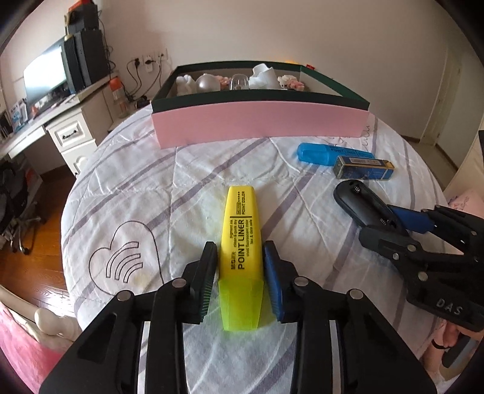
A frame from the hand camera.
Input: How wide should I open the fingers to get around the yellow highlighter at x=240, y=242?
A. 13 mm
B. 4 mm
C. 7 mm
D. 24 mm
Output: D
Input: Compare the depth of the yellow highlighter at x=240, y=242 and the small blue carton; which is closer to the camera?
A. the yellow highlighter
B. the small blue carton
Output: A
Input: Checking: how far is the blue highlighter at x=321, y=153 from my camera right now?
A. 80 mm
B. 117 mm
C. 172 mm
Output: C
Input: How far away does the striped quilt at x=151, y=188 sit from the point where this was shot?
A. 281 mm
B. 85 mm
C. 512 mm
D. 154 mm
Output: D
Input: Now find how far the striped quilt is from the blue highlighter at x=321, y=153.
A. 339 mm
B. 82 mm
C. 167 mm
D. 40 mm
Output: C
